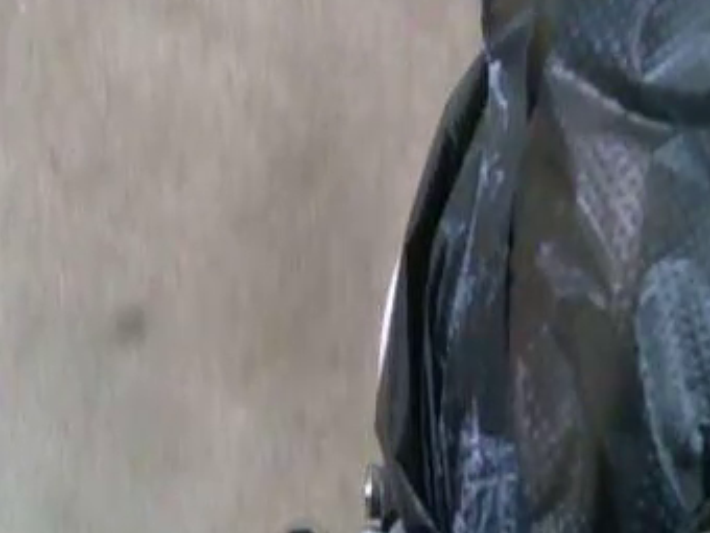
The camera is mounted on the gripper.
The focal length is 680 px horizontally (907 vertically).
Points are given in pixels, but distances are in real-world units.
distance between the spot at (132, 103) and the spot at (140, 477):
19 centimetres.
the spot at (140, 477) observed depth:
44 centimetres.
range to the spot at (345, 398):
50 centimetres.
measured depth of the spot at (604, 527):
8 centimetres.
